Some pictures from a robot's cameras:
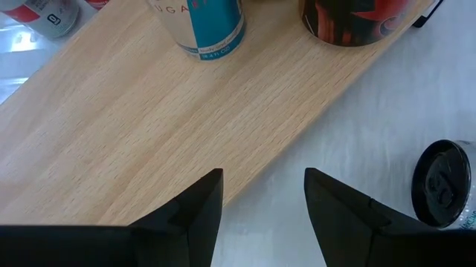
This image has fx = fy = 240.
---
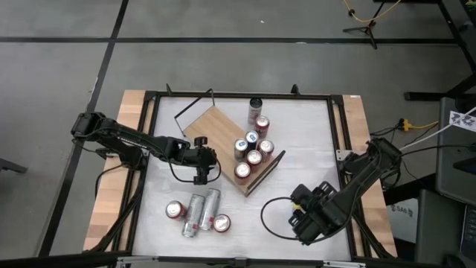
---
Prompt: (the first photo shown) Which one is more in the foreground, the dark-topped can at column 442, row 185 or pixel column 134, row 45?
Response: the dark-topped can at column 442, row 185

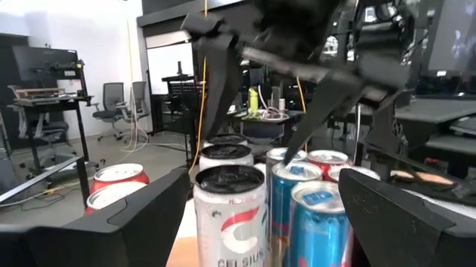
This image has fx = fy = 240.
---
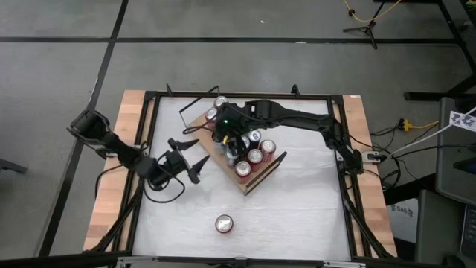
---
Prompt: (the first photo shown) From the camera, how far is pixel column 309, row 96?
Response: 14.6 cm

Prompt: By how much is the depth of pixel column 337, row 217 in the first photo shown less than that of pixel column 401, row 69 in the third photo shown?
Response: 8.9 cm

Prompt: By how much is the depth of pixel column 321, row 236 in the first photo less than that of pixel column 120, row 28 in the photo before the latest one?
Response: 389.8 cm

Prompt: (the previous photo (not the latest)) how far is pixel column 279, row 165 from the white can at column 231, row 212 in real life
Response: 12.1 cm

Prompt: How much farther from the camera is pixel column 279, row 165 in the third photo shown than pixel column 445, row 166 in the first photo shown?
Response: 13.3 cm

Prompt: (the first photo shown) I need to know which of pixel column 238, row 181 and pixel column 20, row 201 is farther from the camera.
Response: pixel column 20, row 201

